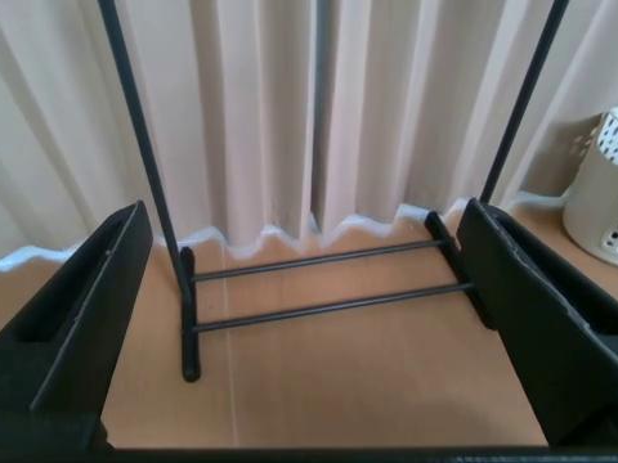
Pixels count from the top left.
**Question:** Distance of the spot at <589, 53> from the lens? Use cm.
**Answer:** Roughly 108.5 centimeters.

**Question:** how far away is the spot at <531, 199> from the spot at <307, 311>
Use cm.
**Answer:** Just about 86.2 centimeters.

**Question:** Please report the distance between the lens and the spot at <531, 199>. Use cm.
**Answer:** Looks like 144.1 centimeters.

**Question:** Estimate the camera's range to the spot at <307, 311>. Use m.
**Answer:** About 1.117 meters.

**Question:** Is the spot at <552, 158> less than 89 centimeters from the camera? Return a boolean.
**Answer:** False

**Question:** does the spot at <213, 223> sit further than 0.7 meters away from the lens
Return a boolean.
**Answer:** True

